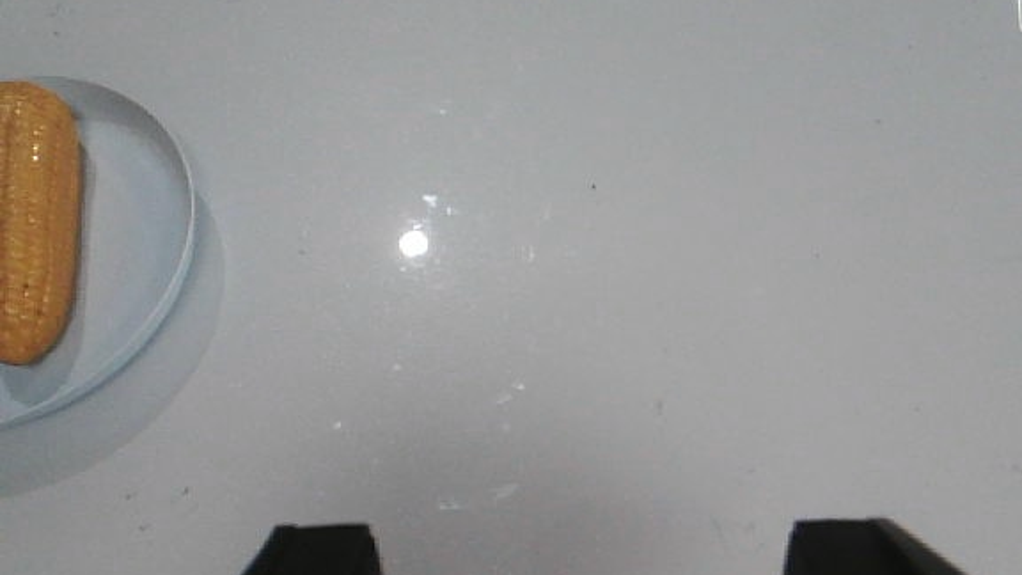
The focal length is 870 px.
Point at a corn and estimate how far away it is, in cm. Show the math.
Position in the image: (36, 213)
Edges: (41, 87), (41, 357)
Size in the image = 357 - 87 = 270 px
Actual size ≈ 12.6 cm
Depth = focal length * actual size / size in the image = 870 * 12.6 / 270 = 40.6 cm
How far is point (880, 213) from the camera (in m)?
0.41
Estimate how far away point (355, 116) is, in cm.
44.0
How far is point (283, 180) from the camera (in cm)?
42.5
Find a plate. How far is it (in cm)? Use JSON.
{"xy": [151, 267], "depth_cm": 40.5}
